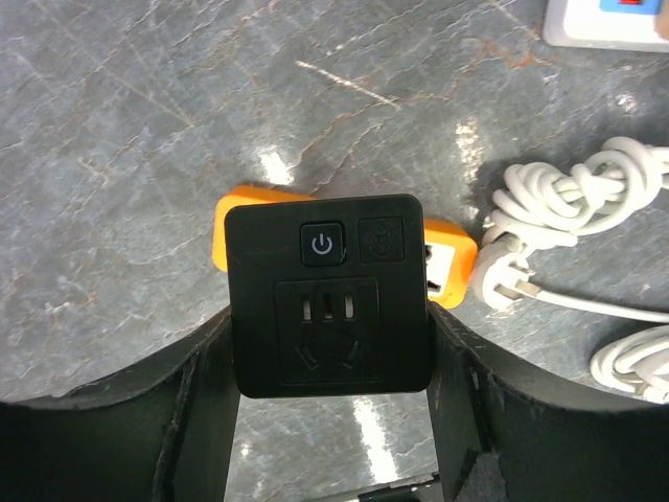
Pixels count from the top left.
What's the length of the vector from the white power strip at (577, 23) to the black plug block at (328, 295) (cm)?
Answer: 20.4
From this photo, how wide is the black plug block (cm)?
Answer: 5.7
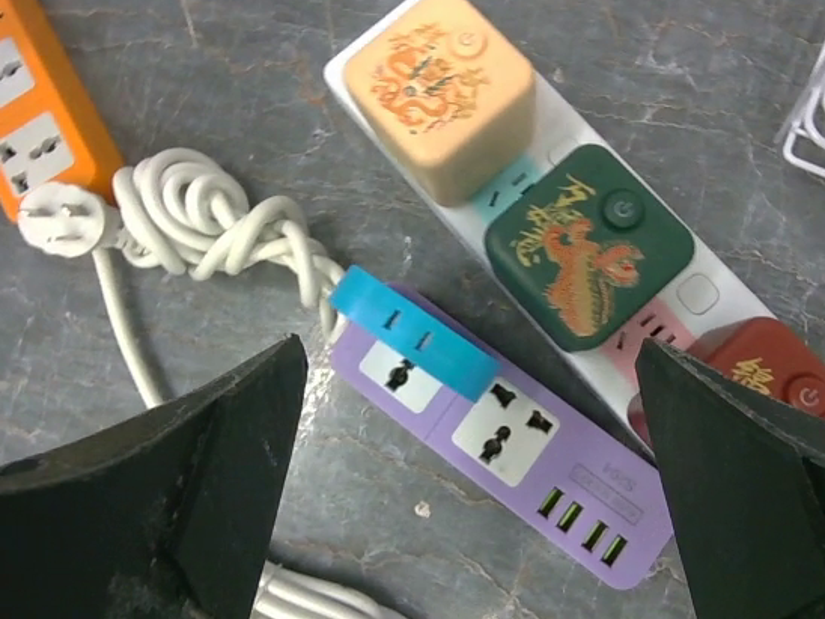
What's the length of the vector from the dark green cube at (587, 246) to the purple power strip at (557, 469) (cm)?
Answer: 9.8
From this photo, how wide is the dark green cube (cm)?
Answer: 5.8
